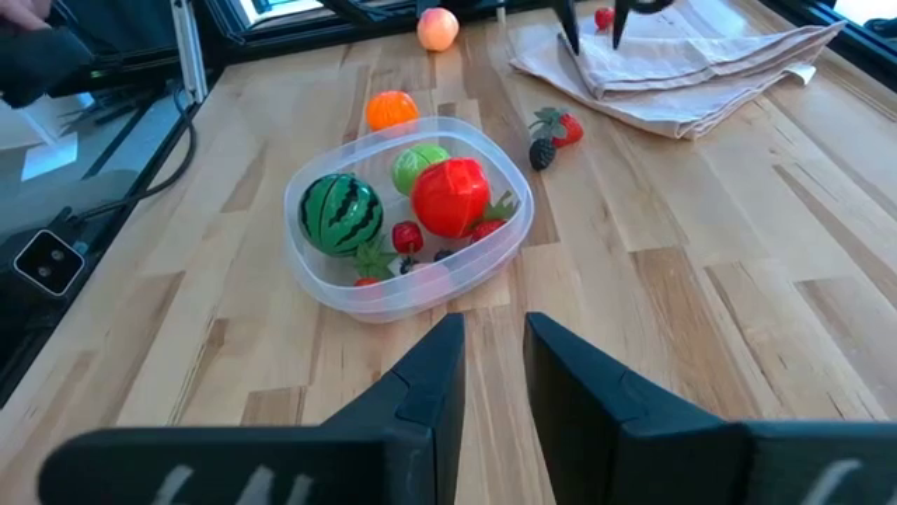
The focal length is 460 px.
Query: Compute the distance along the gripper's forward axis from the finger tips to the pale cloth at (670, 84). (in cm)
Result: 37.5 cm
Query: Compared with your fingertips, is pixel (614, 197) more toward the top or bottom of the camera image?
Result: top
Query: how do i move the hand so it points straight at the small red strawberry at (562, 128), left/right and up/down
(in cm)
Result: right by 7.9 cm, up by 2.1 cm
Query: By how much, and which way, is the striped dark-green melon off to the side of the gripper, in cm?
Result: left by 8.9 cm
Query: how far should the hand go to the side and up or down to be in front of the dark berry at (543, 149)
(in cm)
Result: right by 6.0 cm, up by 0.5 cm
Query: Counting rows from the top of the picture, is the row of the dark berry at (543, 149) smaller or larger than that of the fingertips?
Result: smaller
